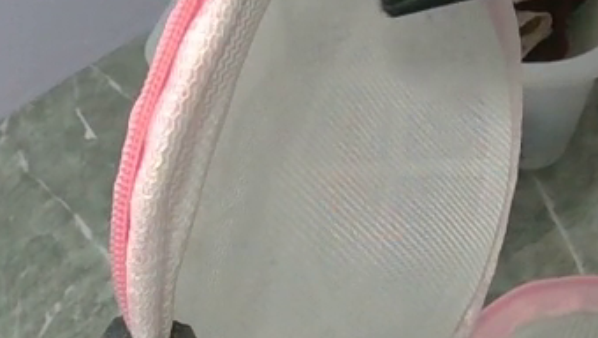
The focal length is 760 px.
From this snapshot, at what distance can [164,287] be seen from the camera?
0.383ft

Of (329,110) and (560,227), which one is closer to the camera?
(329,110)

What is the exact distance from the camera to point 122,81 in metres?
0.63

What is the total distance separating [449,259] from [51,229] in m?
0.38

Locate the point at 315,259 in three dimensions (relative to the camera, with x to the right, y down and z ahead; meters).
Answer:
(0.004, 0.022, 0.187)

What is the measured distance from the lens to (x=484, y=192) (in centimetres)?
21.8

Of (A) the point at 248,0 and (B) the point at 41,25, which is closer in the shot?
(A) the point at 248,0

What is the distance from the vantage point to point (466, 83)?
206 millimetres

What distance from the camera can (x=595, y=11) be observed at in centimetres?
43.3

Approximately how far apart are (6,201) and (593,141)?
0.40 meters

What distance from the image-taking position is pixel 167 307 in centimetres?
11.9

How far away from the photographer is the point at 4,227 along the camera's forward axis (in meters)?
0.54

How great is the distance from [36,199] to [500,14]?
17.06 inches

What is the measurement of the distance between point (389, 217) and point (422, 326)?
36 millimetres

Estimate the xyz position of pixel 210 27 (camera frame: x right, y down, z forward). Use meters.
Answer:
(-0.013, -0.020, 0.110)

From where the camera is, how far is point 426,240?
0.21m

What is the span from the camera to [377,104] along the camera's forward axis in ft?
0.63

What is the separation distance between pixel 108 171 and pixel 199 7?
46.1 cm

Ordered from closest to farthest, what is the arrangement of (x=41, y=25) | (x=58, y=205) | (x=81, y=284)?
1. (x=81, y=284)
2. (x=58, y=205)
3. (x=41, y=25)

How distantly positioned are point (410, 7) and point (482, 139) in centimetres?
6.3

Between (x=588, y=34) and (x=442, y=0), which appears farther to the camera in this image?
(x=588, y=34)

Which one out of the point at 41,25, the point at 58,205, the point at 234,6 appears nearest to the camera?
the point at 234,6

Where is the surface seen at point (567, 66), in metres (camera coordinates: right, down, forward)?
(0.115, -0.044, 0.357)
